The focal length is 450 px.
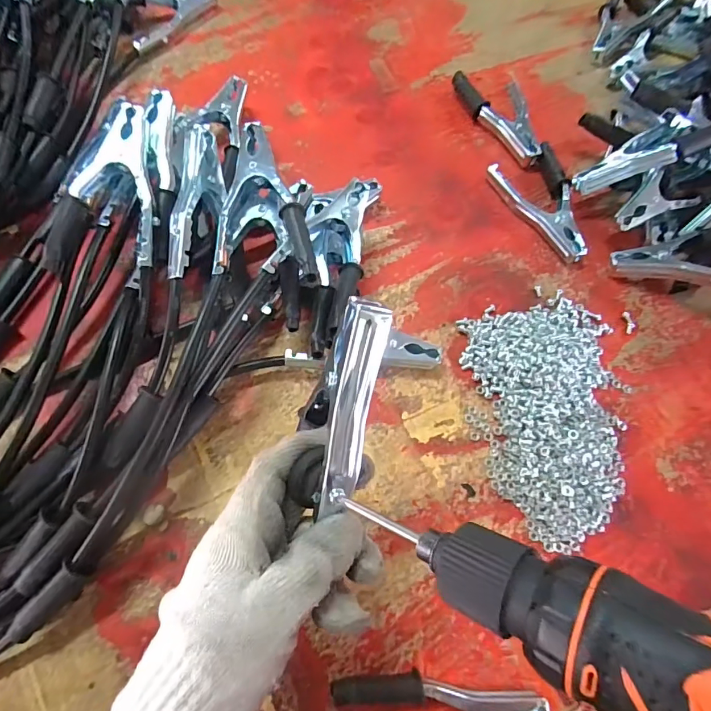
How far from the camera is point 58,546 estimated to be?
298mm

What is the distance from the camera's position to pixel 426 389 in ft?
1.341

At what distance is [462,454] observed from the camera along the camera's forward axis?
387 mm

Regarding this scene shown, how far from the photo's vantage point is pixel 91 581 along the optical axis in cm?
33.6

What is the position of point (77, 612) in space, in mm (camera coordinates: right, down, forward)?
(-206, 190, 330)

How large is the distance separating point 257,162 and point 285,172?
5.59 inches

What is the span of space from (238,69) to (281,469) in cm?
53.8

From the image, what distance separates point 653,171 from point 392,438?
1.239 ft

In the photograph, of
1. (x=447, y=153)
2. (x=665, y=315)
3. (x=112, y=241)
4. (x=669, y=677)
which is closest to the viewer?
(x=669, y=677)

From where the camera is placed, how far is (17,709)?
0.303 m

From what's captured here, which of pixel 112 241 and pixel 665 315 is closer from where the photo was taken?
pixel 112 241

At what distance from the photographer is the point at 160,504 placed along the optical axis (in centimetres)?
35.8

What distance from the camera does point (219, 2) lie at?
1.939ft

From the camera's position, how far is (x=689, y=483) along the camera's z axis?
15.22 inches

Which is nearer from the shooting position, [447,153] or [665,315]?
[665,315]

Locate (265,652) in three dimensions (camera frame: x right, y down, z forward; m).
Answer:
(-0.038, 0.125, 0.188)

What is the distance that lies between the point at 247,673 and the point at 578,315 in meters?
0.405

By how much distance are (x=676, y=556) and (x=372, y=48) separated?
0.653m

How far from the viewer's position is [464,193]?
1.642 ft

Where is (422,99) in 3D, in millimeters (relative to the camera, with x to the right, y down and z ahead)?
(83, -317, 552)

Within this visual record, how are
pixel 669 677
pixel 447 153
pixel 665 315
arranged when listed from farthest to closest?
1. pixel 447 153
2. pixel 665 315
3. pixel 669 677

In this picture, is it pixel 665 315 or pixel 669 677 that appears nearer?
pixel 669 677

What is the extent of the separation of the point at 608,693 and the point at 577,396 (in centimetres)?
31.4
